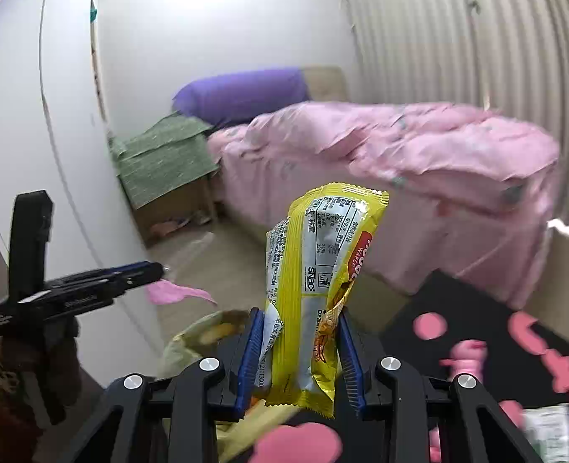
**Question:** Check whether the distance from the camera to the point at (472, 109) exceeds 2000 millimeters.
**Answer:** no

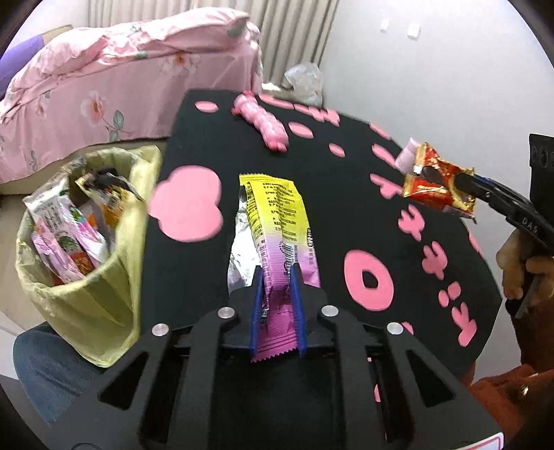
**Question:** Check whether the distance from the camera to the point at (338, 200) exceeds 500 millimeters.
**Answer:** no

